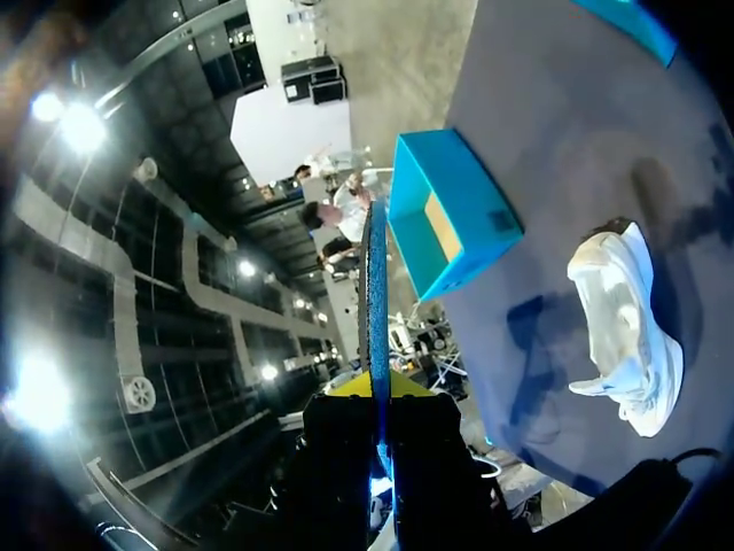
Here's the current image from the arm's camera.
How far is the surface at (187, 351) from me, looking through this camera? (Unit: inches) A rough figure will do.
148 in
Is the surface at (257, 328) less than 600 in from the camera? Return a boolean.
true
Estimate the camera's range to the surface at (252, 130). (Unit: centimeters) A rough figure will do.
418 cm
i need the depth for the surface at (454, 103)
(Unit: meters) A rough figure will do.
0.42 m
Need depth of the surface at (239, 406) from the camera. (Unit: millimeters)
4658 mm
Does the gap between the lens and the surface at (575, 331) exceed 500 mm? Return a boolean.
false
